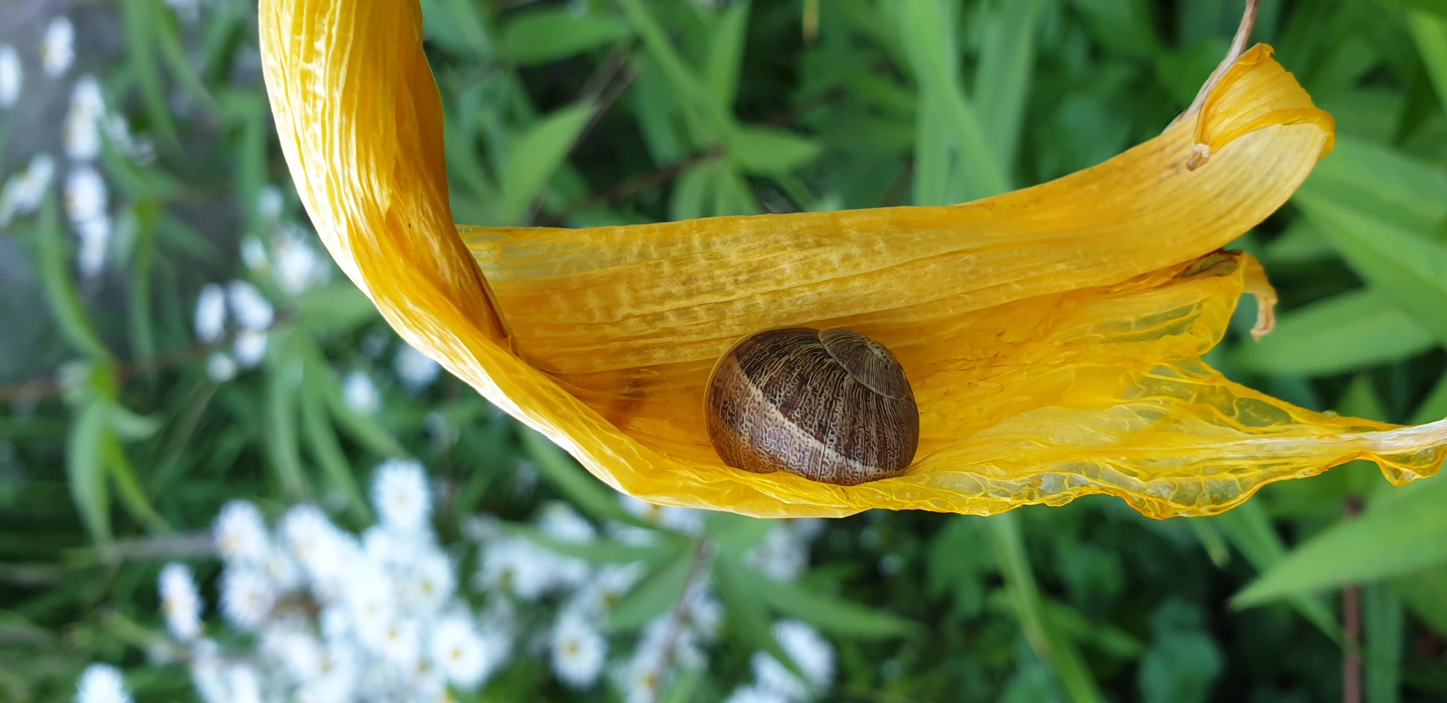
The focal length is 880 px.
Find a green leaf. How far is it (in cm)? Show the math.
Location: (1337, 337)
Opposite edges: (1236, 355), (1430, 333)
Apparent span = √((1430 - 1236)² + (355 - 333)²) = 195 px
True span ≈ 4.7 cm
Depth = focal length × true span / apparent span = 880 × 4.7 / 195 = 21.2 cm
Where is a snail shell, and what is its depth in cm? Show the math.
Location: (812, 407)
Opposite edges: (706, 392), (917, 421)
Apparent span = √((917 - 706)² + (421 - 392)²) = 213 px
True span ≈ 2.5 cm
Depth = focal length × true span / apparent span = 880 × 2.5 / 213 = 10.3 cm
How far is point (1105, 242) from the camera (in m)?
0.110
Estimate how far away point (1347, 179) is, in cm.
17.9
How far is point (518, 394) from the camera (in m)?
0.089
